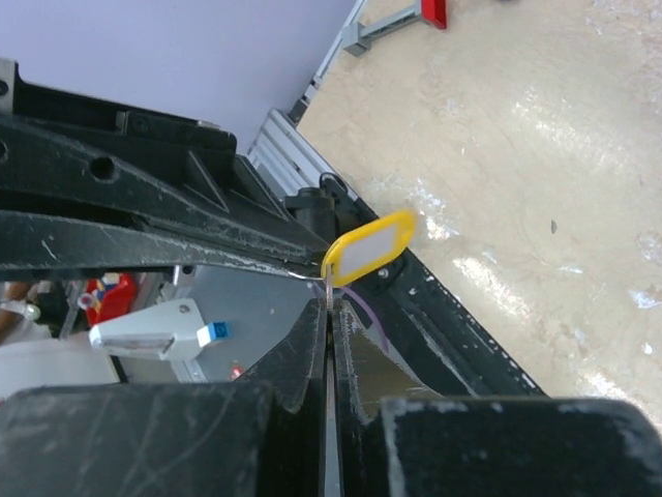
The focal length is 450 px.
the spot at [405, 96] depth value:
0.632 m.
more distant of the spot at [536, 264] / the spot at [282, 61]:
The spot at [282, 61].
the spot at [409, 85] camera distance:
0.629 m.
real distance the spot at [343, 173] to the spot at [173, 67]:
0.299 m.
